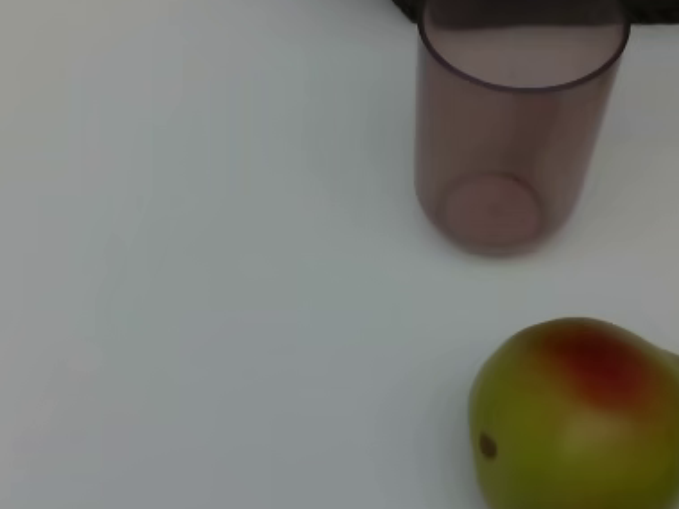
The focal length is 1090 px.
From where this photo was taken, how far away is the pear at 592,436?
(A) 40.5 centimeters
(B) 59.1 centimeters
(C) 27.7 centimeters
(C) 27.7 centimeters

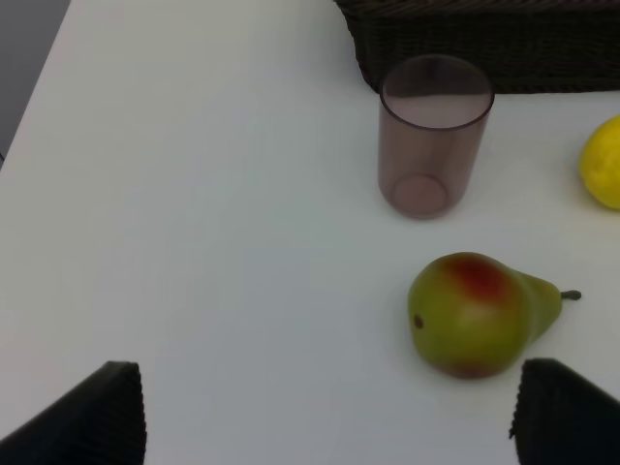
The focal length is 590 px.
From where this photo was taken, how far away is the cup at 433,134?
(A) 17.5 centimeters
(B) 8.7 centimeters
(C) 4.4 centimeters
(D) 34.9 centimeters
(D) 34.9 centimeters

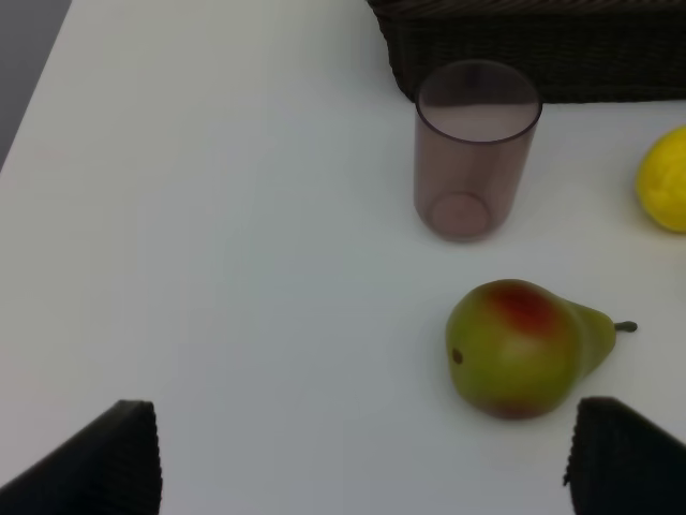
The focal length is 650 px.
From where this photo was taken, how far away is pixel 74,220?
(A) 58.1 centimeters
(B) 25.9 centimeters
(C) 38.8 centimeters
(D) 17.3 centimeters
(C) 38.8 centimeters

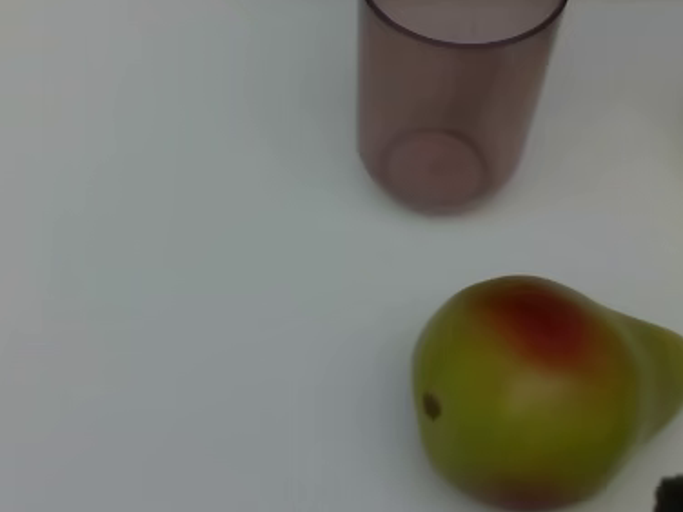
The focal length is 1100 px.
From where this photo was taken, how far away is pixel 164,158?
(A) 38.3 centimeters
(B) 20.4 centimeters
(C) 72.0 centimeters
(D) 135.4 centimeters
(A) 38.3 centimeters

